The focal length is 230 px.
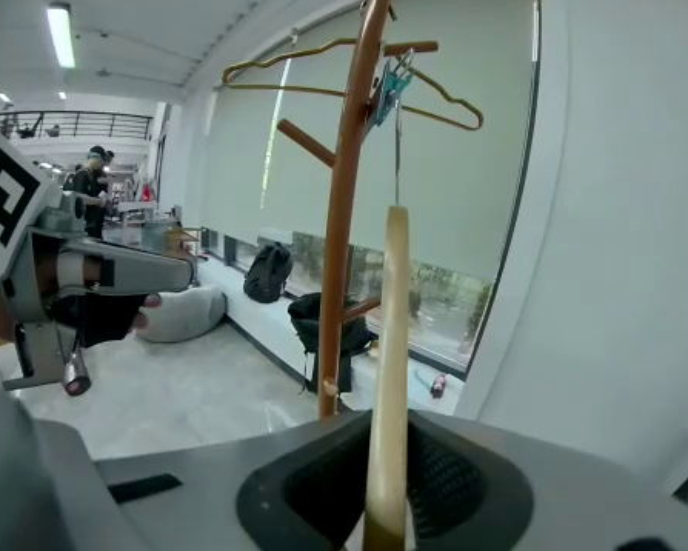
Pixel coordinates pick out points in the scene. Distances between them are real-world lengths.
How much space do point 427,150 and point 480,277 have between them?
0.618m

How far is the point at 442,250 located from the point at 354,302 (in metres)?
0.517

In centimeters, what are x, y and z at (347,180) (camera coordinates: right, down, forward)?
(0.2, -12.1, 29.0)

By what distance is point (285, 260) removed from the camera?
71.44 inches

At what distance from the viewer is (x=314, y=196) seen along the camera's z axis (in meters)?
1.450

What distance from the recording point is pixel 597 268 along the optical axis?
1.365ft

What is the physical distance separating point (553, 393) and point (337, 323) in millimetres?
764

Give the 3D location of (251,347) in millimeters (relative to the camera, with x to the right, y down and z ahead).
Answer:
(-761, 564, 1805)

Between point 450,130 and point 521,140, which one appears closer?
point 521,140

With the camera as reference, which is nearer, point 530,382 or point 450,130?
point 530,382

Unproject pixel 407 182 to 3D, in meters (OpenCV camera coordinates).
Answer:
(0.282, -0.440, 1.020)

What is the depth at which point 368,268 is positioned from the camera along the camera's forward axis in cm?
143.0

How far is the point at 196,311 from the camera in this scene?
68.29 inches

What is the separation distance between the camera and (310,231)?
1509 millimetres

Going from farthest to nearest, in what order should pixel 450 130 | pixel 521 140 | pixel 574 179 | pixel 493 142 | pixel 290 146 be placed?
pixel 290 146, pixel 450 130, pixel 493 142, pixel 521 140, pixel 574 179

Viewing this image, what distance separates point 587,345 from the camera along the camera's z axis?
43.7 centimetres

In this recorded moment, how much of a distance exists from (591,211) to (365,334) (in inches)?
41.86

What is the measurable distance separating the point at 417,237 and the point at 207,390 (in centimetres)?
150.9

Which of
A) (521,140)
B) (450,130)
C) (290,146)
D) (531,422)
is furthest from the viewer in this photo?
(290,146)

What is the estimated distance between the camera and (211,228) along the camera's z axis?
8.873ft

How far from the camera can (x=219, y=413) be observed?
112.7 centimetres

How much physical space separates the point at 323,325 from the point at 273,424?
1121 millimetres

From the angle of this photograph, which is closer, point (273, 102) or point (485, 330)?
point (485, 330)
